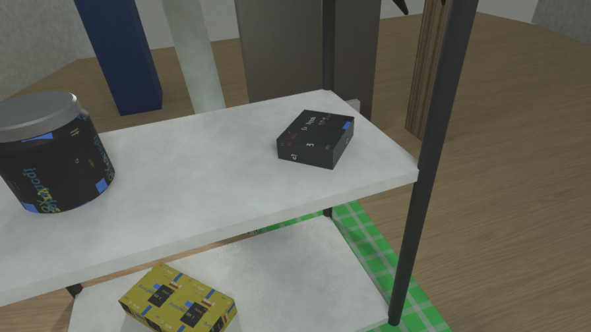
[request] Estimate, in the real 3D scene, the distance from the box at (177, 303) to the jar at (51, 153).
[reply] 325 millimetres
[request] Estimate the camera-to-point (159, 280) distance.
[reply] 554 millimetres
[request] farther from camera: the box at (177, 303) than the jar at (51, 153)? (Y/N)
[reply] Y
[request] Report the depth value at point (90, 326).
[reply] 535 millimetres
